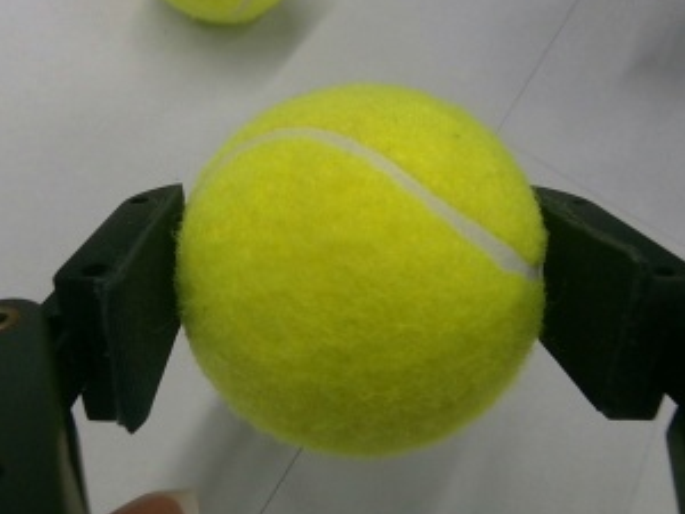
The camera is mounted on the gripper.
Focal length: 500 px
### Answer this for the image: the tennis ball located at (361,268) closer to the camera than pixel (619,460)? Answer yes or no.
yes

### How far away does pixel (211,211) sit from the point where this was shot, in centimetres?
8.7

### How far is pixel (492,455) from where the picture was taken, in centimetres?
15.1

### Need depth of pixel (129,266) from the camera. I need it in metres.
0.078

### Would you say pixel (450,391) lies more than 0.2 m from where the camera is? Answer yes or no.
no

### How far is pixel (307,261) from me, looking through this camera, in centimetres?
7.8

